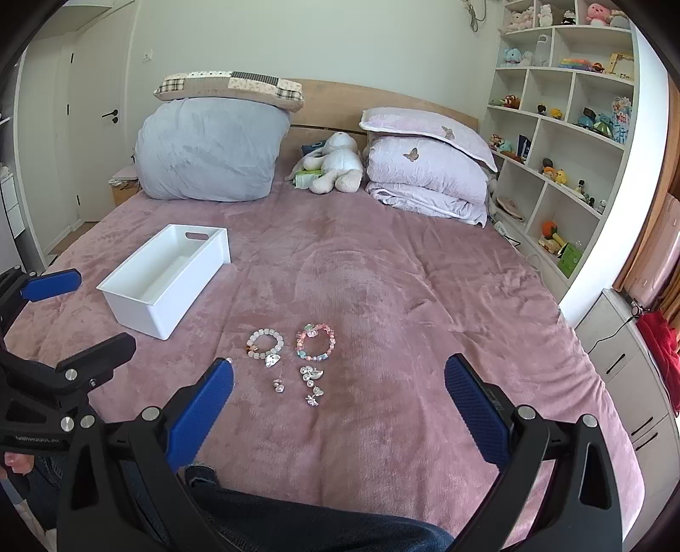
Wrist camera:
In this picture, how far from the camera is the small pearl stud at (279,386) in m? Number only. 0.369
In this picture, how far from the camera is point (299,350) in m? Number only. 0.430
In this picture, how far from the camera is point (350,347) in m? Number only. 0.429
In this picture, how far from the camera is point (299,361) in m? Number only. 0.415
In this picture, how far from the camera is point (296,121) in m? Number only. 1.301
